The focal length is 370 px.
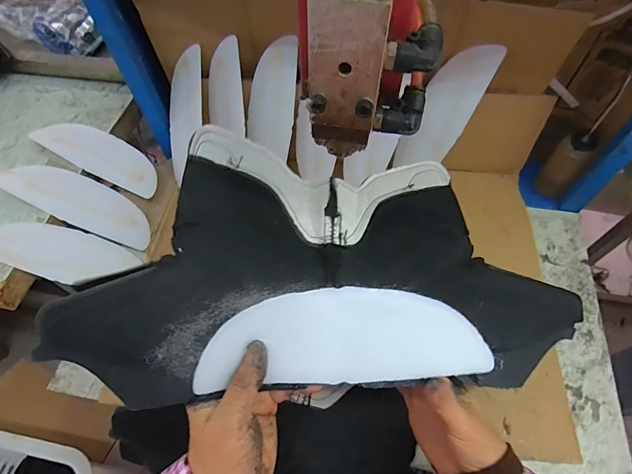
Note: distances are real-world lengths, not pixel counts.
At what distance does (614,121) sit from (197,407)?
1.860 feet

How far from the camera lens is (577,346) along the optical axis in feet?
1.476

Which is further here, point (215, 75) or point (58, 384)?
point (215, 75)

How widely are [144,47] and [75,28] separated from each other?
291 millimetres

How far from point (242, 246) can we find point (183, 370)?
0.325 feet

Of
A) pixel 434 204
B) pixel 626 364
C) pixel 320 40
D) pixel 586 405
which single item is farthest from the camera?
pixel 626 364

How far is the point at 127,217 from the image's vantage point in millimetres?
638

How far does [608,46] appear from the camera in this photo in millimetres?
446

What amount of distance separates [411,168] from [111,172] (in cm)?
46.0

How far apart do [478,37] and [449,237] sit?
0.890 ft

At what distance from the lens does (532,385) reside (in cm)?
41.7

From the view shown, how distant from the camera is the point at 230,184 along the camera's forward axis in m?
0.302

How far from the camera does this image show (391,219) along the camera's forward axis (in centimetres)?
33.9

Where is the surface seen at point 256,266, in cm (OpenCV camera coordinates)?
(-4.7, 2.4, 29.5)

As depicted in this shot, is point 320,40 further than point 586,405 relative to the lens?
No

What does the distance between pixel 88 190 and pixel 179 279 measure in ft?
1.354

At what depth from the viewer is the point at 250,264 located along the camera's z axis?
0.965 ft

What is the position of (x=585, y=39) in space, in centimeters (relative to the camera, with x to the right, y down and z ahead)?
(32.7, -23.9, 45.0)

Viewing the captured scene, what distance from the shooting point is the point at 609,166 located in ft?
1.563

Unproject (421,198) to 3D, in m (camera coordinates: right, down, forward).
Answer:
(0.099, -0.036, 0.348)

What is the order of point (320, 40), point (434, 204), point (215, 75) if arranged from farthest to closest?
point (215, 75)
point (434, 204)
point (320, 40)

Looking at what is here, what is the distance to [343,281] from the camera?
1.012ft

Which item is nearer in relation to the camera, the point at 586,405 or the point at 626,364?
the point at 586,405
